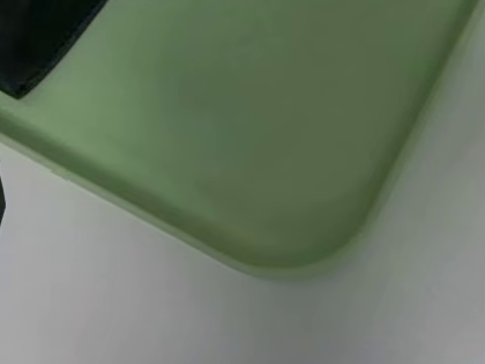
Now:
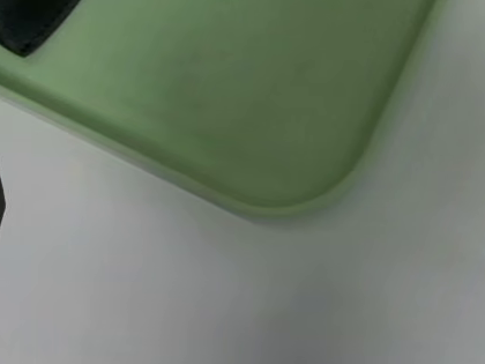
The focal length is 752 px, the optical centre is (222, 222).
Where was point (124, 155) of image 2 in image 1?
[121, 204]
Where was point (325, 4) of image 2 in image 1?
[332, 55]
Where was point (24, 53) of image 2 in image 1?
[18, 95]
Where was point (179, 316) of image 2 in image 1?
out of view
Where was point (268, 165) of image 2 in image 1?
[269, 221]
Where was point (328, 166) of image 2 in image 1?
[331, 225]
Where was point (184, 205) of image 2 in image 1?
[182, 257]
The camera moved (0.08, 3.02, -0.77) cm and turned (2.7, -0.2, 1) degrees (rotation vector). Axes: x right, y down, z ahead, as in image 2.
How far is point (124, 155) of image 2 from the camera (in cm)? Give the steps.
In image 1: (121, 204)
Lens distortion: small
Corrected for the turn = (121, 204) rotated by (-2.7, 0.2, -1) degrees = (124, 241)
Parallax in y = 241 - 155 = 86 px
Pixels from centre = 241 - 222 = 19 px
Depth = (focal length * move down - pixels from centre * move ahead) / parallax = (752 * 3.02 - 19 * (-0.77)) / 86 = (2271.04 - (-14.63)) / 86 = 2285.67 / 86 = 26.6 cm
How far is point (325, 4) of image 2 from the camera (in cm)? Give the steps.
In image 1: (332, 55)
Lens distortion: small
Corrected for the turn = (332, 55) rotated by (-2.7, 0.2, -1) degrees = (331, 90)
Parallax in y = 90 - 4 = 86 px
Pixels from centre = 90 - 222 = -132 px
Depth = (focal length * move down - pixels from centre * move ahead) / parallax = (752 * 3.02 - (-132) * (-0.77)) / 86 = (2271.04 - 101.64) / 86 = 2169.4 / 86 = 25.2 cm
